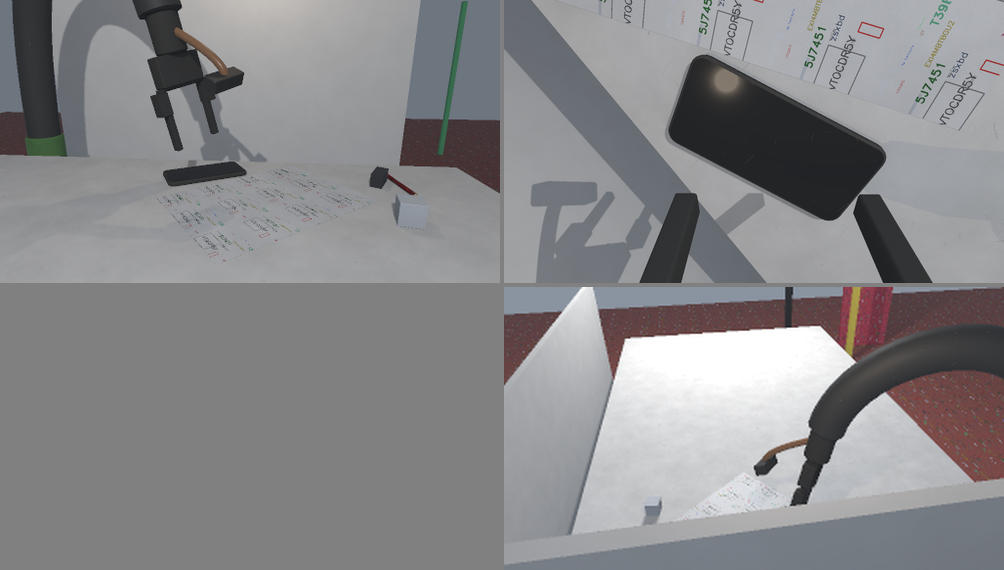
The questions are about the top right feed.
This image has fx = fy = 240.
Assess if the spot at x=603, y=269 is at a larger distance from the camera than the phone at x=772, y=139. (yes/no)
Yes.

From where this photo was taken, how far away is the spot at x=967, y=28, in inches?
5.5 in.

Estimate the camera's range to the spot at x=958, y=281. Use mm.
205 mm.

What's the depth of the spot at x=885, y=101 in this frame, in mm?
163 mm.

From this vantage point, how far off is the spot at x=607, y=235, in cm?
45.6 cm.

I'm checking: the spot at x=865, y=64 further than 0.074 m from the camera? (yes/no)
Yes.

